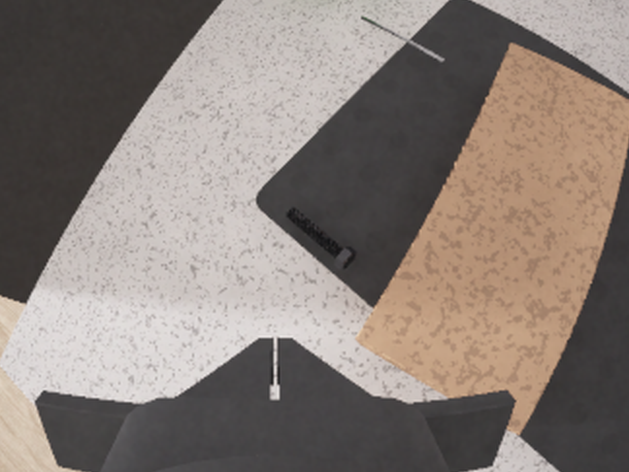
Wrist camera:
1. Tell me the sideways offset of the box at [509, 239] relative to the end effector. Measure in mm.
That's 116mm right.
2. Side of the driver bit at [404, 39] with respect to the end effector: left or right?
Right for the driver bit at [404, 39].
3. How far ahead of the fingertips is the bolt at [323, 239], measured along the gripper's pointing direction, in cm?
The bolt at [323, 239]: 10.9cm.
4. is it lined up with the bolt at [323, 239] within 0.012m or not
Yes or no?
No
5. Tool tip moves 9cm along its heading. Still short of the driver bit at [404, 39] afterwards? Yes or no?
Yes
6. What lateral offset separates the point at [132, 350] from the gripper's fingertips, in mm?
It's 94mm left.
